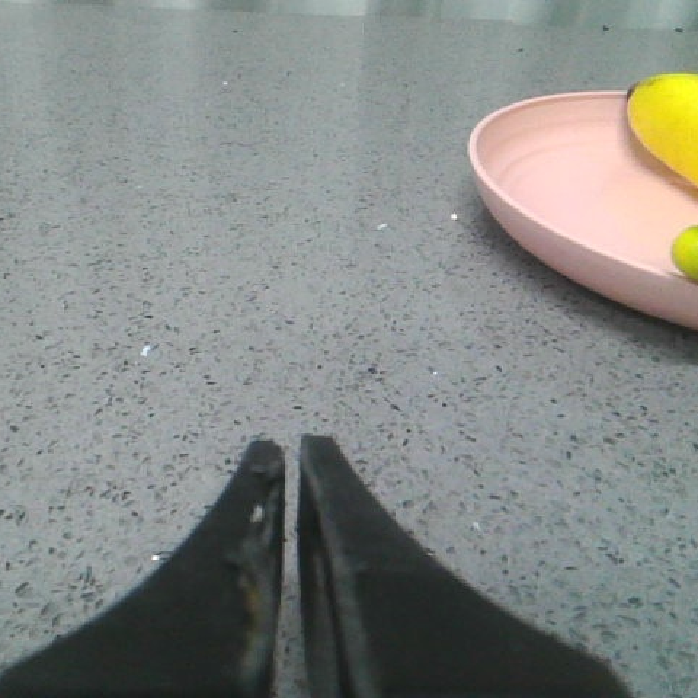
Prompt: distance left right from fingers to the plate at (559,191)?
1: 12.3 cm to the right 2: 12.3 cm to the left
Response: 1: 12.3 cm to the right

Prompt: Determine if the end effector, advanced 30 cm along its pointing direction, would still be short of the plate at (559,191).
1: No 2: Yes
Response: 1: No

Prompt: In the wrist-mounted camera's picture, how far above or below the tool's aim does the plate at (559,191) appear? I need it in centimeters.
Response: 1.3 cm up

